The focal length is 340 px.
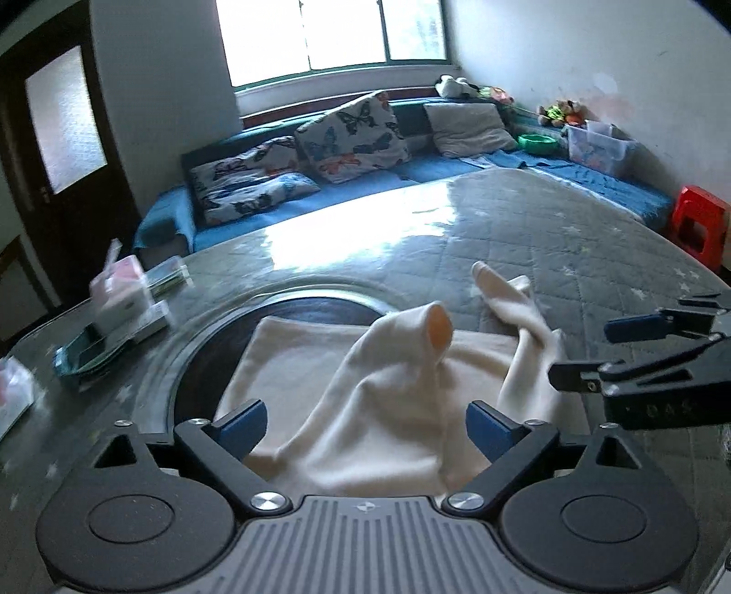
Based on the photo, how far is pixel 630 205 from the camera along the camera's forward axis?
1213 millimetres

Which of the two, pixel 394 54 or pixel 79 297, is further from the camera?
pixel 394 54

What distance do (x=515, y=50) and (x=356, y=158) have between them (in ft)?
5.552

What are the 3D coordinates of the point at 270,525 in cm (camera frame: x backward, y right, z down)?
(-5.2, -1.8, 3.7)

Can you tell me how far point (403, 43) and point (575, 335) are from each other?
3.238 m

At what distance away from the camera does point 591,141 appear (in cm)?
149.4

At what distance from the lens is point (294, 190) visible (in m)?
1.599

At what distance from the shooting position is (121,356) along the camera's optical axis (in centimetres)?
33.6

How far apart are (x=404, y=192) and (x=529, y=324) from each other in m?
0.426

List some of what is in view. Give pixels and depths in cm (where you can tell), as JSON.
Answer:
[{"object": "red stool", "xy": [698, 223]}, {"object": "blue sofa", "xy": [365, 177], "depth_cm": 176.0}, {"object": "round table", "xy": [571, 237], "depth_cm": 42.1}, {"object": "crumpled cream garment", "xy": [365, 389], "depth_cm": 25.4}]

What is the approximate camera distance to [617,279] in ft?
1.099

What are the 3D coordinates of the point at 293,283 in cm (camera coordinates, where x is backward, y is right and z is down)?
(-40.7, -9.3, -4.8)

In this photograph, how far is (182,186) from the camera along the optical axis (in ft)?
5.202

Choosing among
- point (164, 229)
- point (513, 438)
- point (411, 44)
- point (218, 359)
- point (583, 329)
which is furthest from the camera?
point (411, 44)

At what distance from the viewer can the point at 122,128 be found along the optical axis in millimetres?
1348

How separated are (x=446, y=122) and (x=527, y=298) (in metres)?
2.152

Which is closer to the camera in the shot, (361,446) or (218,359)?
(361,446)

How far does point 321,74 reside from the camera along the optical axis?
213.5cm
